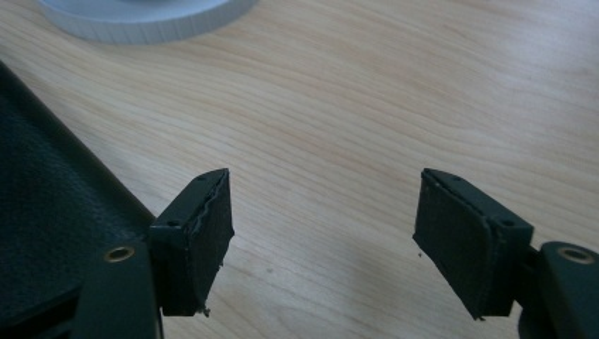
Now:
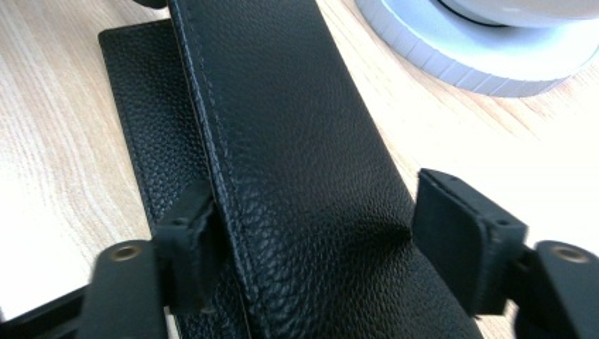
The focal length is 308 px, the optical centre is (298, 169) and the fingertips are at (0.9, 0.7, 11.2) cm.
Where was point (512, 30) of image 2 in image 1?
out of view
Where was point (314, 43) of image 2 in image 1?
out of view
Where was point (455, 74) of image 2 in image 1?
[138, 34]
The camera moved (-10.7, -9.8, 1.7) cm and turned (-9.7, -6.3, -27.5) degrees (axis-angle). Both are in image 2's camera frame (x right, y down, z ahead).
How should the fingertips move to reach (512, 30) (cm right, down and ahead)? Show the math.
In image 1: out of view, so can't triangulate
Estimated depth ≈ 17.1 cm
Right of the camera = (x − centre x) × depth ÷ focal length = (512 − 298) × 17.1 ÷ 308 = 11.9 cm
Down from the camera = (y − centre y) × depth ÷ focal length = (30 − 169) × 17.1 ÷ 308 = -7.7 cm
Offset = (right, down, depth) − fingertips = (11.9, -7.7, 17.1) − (0.9, 0.7, 11.2) = (11.0, -8.4, 5.9) cm
Is that point where the fingertips would close? no
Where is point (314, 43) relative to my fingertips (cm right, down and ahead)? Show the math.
In image 1: out of view, so can't triangulate
Estimated depth ≈ 11.3 cm
Right of the camera = (x − centre x) × depth ÷ focal length = (314 − 298) × 11.3 ÷ 308 = 0.6 cm
Down from the camera = (y − centre y) × depth ÷ focal length = (43 − 169) × 11.3 ÷ 308 = -4.6 cm
Offset = (right, down, depth) − fingertips = (0.6, -4.6, 11.3) − (0.9, 0.7, 11.2) = (-0.3, -5.3, 0.1) cm
Is that point where the fingertips would close? no
